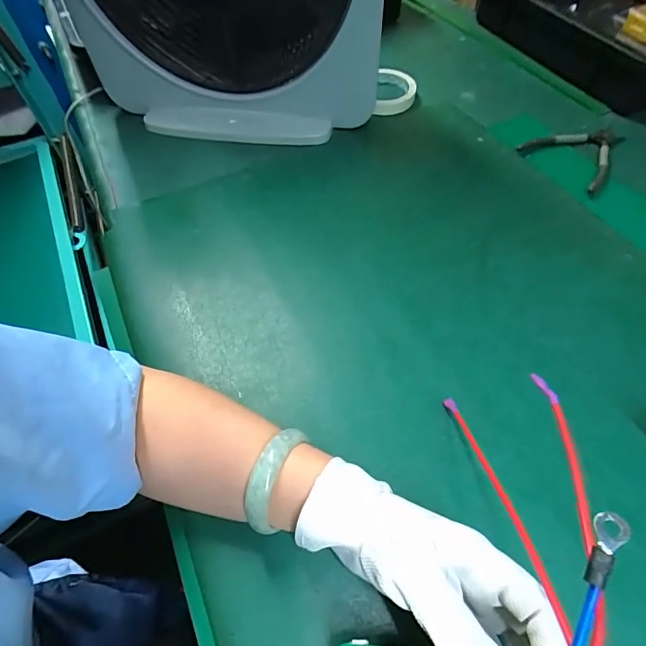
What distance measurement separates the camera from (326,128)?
544 millimetres

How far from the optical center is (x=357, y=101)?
614 mm

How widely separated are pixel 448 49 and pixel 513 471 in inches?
26.50

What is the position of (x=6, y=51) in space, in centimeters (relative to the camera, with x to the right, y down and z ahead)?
(-46.3, -39.7, 61.0)

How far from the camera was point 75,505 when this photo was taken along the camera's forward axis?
0.231 meters

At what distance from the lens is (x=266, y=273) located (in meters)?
0.438

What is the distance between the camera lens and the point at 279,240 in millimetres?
463

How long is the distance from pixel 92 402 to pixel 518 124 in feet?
1.978

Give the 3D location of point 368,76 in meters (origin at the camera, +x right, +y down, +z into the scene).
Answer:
(0.063, -0.340, 0.574)

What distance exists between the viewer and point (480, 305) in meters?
0.406

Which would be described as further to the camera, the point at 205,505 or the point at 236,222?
the point at 236,222

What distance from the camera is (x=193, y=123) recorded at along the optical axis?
0.550 meters

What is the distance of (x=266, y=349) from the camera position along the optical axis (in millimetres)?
386

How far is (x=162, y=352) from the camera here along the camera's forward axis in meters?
0.381

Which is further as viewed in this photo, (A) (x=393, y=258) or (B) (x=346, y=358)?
(A) (x=393, y=258)

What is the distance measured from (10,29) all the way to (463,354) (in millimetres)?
754

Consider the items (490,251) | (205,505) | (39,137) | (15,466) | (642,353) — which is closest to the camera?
(15,466)

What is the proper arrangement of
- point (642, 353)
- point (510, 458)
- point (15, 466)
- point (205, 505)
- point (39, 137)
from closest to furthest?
point (15, 466), point (205, 505), point (510, 458), point (642, 353), point (39, 137)

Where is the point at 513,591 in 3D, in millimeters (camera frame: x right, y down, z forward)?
(96, 136, 211)

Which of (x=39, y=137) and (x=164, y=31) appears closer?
(x=164, y=31)

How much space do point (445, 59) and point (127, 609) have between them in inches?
32.88

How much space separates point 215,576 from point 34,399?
170mm

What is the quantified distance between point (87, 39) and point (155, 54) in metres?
0.086
